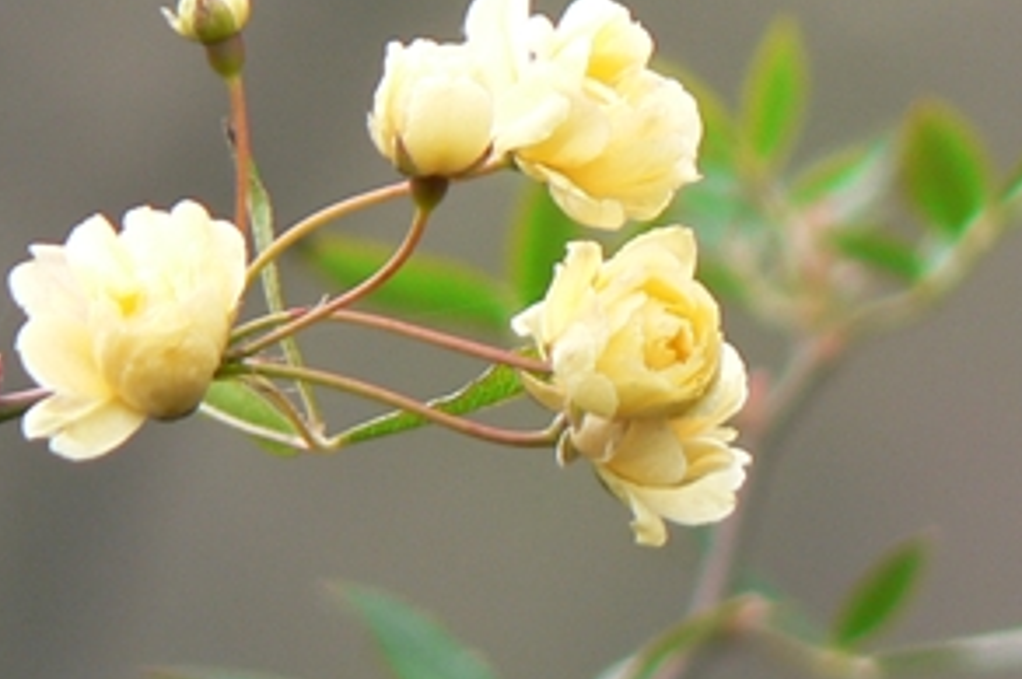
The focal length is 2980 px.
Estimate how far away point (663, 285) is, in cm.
27.6
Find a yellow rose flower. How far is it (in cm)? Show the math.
Position in the image: (127, 323)
Edges: (33, 435), (211, 218)
Apparent size = sqrt((211 - 33)**2 + (435 - 218)**2) = 281 px
Real size ~ 2.5 cm
Distance from the camera = focal length * real size / apparent size = 2980 * 2.5 / 281 = 26.5 cm
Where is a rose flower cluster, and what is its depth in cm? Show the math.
Position in the image: (435, 134)
Edges: (8, 281), (694, 253)
Apparent size = sqrt((694 - 8)**2 + (281 - 253)**2) = 687 px
Real size ~ 6.4 cm
Distance from the camera = focal length * real size / apparent size = 2980 * 6.4 / 687 = 27.8 cm
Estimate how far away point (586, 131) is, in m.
0.28
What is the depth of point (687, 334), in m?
0.28
